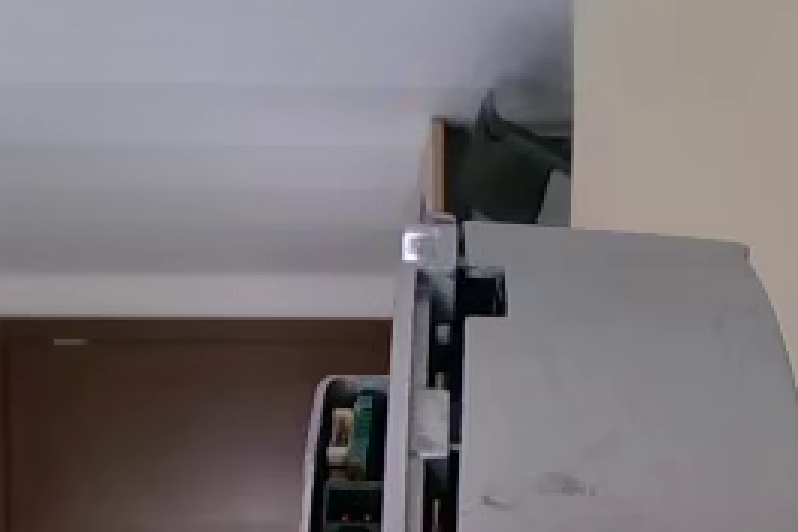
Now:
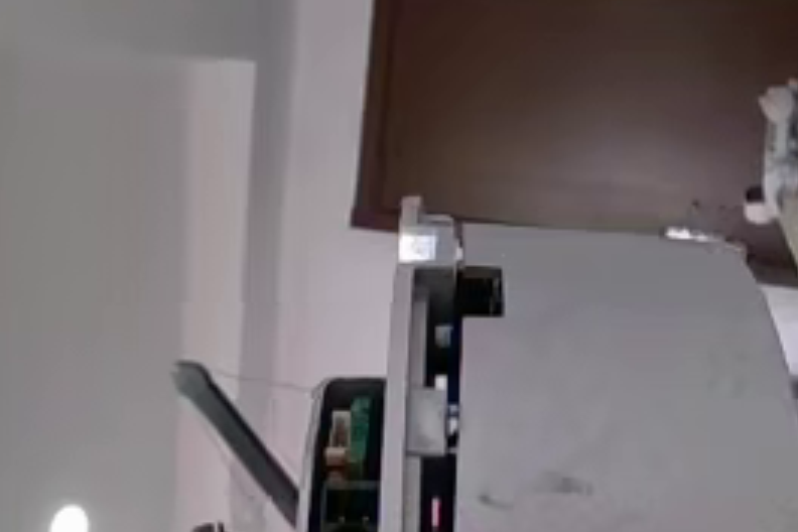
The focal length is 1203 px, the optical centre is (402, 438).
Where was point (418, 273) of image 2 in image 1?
on the gripper
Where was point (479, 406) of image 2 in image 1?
moved
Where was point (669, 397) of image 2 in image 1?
moved
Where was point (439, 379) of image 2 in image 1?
on the gripper
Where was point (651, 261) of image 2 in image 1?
on the gripper
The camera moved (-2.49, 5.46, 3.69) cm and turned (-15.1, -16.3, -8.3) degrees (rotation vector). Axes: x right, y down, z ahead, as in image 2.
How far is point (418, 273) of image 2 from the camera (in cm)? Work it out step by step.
In image 1: it moves with the camera, so can't triangulate
Depth by eye ≈ 9.5 cm
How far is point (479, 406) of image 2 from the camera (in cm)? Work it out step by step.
In image 1: it moved, so can't triangulate
Depth by eye ≈ 8.4 cm
